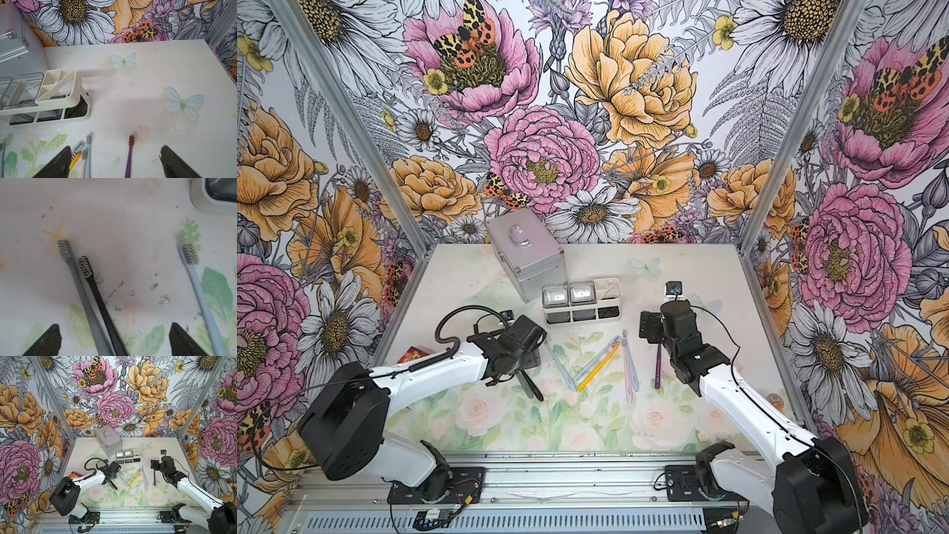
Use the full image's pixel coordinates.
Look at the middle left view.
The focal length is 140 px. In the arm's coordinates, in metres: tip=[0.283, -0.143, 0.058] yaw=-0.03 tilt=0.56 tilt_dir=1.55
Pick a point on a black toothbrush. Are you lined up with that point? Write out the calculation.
Black toothbrush: at (100, 299)
Where the gripper would land: (116, 310)
Gap right in the picture ≈ -0.016 m
Gap up in the picture ≈ 0.012 m
Picture right, in the arm's axes = (cos(yaw), sin(yaw)) = (cos(-0.03), sin(-0.03)) = (1.000, -0.030)
Picture up, in the arm's axes = (-sin(yaw), cos(yaw)) = (0.030, 1.000)
Move = gap right * picture right + gap up * picture up = -0.016 * (1.000, -0.030) + 0.012 * (0.030, 1.000) = (-0.016, 0.012) m
Target = tip + move = (0.283, -0.143) + (-0.016, 0.012) = (0.267, -0.131) m
Length of the move = sqrt((-0.016)^2 + 0.012^2) = 0.02000 m
Lined up (within 0.02 m)? 0.02000 >= 0.02, so no
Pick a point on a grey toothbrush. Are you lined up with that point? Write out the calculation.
Grey toothbrush: at (85, 301)
Where the gripper would land: (116, 310)
Gap right in the picture ≈ -0.031 m
Gap up in the picture ≈ 0.009 m
Picture right, in the arm's axes = (cos(yaw), sin(yaw)) = (cos(-0.03), sin(-0.03)) = (1.000, -0.030)
Picture up, in the arm's axes = (-sin(yaw), cos(yaw)) = (0.030, 1.000)
Move = gap right * picture right + gap up * picture up = -0.031 * (1.000, -0.030) + 0.009 * (0.030, 1.000) = (-0.031, 0.010) m
Target = tip + move = (0.283, -0.143) + (-0.031, 0.010) = (0.252, -0.133) m
Length of the move = sqrt((-0.031)^2 + 0.010^2) = 0.033 m
Lined up (within 0.02 m)? 0.033 >= 0.02, so no
